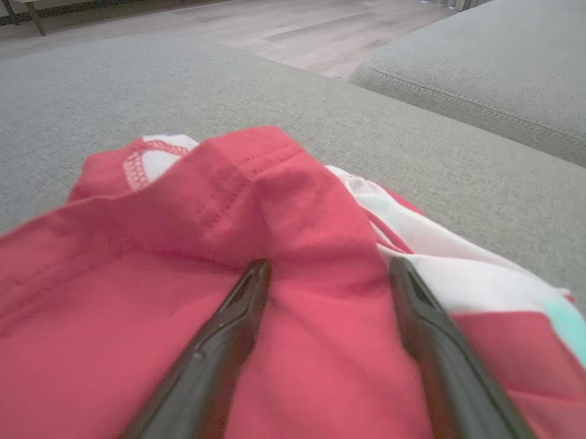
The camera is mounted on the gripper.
Out of the spot at pixel column 471, row 147 and the spot at pixel column 246, row 177, closest to the camera is the spot at pixel column 246, row 177.
Comparing the spot at pixel column 73, row 102 and the spot at pixel column 332, row 285, the more distant object is the spot at pixel column 73, row 102.
The spot at pixel column 365, row 188 is at a depth of 0.124 m.
